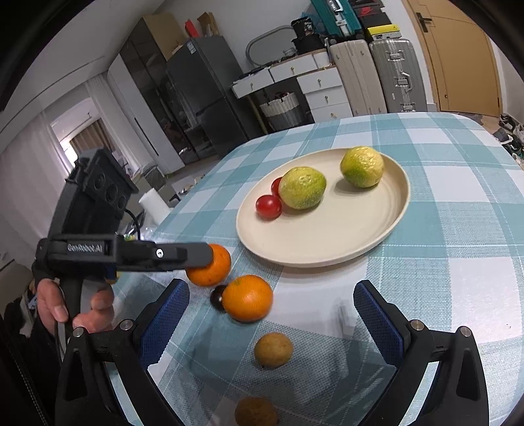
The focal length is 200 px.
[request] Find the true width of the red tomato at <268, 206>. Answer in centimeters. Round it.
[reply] 3 centimeters
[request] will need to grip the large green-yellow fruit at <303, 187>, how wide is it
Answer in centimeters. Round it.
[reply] 5 centimeters
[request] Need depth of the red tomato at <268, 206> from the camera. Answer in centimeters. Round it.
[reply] 24 centimeters
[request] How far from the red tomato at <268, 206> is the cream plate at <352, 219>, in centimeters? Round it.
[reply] 10 centimeters
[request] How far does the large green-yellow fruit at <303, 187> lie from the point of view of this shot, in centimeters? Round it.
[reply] 21 centimeters
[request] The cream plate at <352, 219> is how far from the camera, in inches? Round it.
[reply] 8 inches
